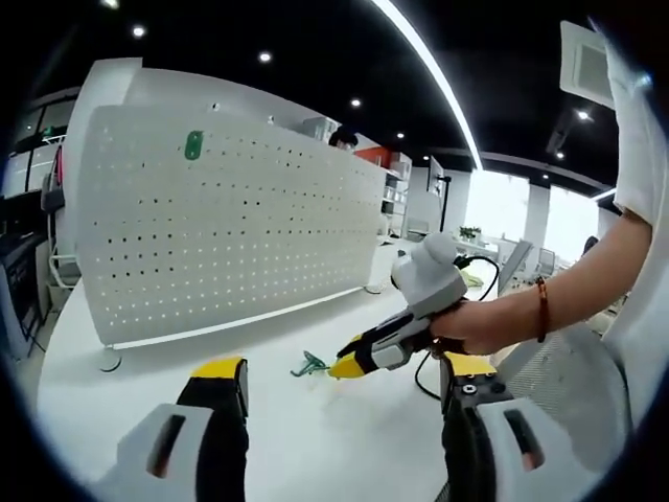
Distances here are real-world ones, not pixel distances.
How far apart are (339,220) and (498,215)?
18.747 ft

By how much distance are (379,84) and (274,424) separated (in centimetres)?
369.4

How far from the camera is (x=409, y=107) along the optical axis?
308.7 centimetres

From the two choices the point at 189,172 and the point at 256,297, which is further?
the point at 256,297

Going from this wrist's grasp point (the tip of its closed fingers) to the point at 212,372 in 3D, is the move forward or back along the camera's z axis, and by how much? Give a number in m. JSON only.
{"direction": "back", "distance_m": 0.049}

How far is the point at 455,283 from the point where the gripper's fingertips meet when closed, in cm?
13.8

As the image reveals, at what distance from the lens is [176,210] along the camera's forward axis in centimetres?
25.5

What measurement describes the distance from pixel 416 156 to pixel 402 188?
1.06 meters

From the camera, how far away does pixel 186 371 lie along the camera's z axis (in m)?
0.23

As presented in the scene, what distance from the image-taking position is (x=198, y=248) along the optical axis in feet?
0.97

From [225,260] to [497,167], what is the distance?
615.6 cm

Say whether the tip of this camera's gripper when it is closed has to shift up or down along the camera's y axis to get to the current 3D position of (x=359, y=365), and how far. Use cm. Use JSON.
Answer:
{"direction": "down", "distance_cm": 6.8}

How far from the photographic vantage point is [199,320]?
31.9cm

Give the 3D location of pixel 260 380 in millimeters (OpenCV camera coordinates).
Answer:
(-111, 174, 261)

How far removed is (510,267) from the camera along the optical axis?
90.1cm

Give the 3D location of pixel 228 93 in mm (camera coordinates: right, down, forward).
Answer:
(-1437, -2090, 1997)

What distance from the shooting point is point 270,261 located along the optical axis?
16.19 inches

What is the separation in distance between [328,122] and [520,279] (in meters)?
4.92

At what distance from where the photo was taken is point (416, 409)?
0.774 feet

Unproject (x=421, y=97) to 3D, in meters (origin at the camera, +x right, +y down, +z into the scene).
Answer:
(1.302, -2.521, 2.682)

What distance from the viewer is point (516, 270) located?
77.5 cm

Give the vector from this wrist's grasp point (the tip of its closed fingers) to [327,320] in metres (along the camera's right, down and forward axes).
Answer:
(-0.024, 0.089, 0.340)

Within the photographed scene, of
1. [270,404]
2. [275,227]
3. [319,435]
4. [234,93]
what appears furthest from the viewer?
[234,93]

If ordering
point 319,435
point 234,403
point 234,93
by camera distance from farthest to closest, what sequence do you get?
1. point 234,93
2. point 319,435
3. point 234,403

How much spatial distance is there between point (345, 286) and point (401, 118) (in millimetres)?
4206

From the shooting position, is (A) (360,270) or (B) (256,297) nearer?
(B) (256,297)
